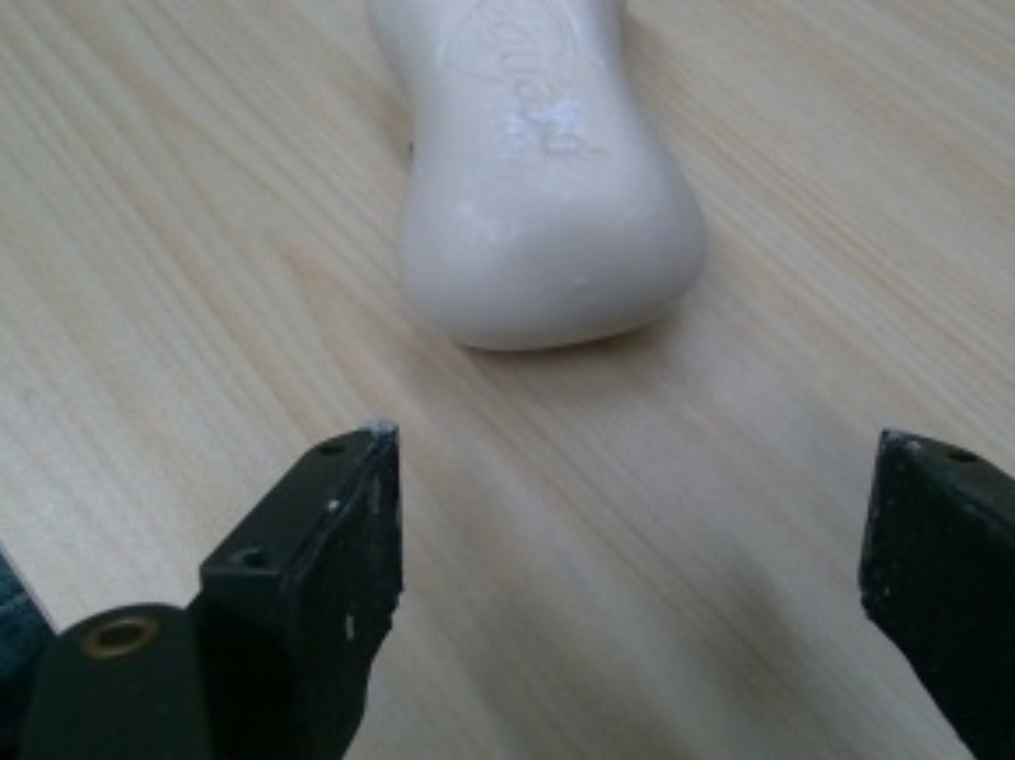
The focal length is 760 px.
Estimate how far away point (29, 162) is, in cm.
15.2
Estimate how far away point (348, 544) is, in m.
0.076
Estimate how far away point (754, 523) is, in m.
0.129
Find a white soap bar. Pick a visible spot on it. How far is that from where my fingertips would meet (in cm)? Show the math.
Where the fingertips would meet: at (619, 464), depth ≈ 11.2 cm
White soap bar: at (551, 225), depth ≈ 11.5 cm
Ahead = object depth - fingertip depth = 11.5 - 11.2 = 0.3 cm
Right of the fingertips ≈ -1.0 cm
Down from the fingertips ≈ -3.6 cm
Straight-line distance = √(ahead² + right² + down²) = √(0.3² + (-1.0)² + (-3.6)²) = 3.7 cm
